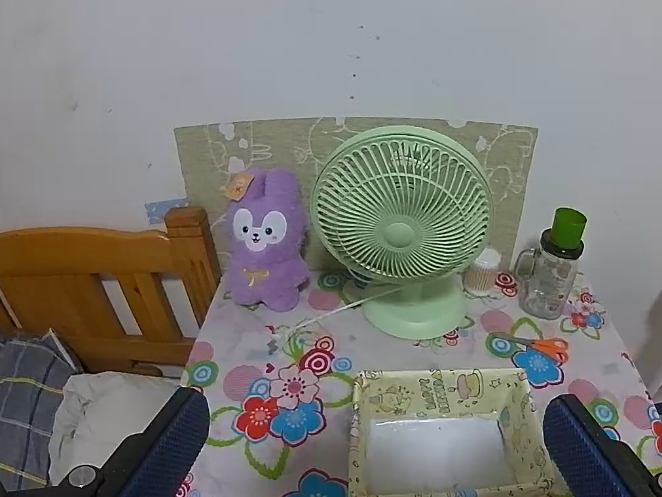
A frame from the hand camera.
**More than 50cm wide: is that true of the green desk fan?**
no

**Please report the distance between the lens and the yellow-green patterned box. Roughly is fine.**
approx. 45cm

